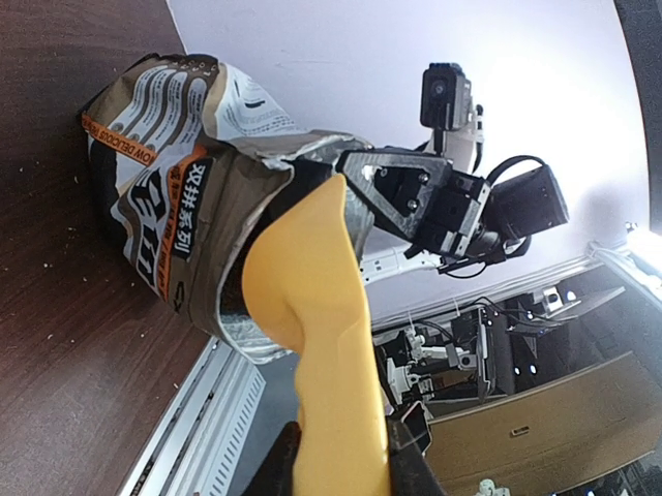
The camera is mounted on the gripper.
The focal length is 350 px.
larger camera distance point column 432, row 72 or point column 328, row 205:
Point column 432, row 72
nearest pick (point column 510, row 472, point column 141, row 437):
Point column 141, row 437
point column 316, row 282 depth value:
11.1 cm
point column 489, row 250 vs point column 247, row 260 closest:
Point column 247, row 260
